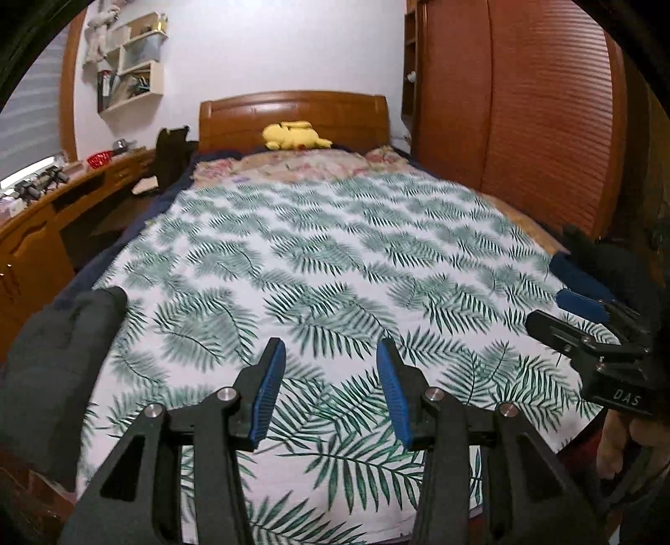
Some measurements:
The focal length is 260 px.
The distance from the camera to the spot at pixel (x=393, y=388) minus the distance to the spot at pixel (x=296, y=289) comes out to -345mm.
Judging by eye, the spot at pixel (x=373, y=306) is 406mm from the camera.
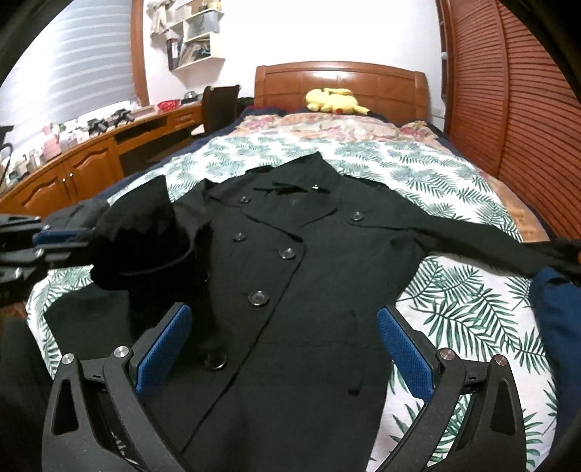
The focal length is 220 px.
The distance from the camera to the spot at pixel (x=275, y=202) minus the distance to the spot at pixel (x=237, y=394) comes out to 290mm.
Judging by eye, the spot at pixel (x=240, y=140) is 1023mm from the camera.
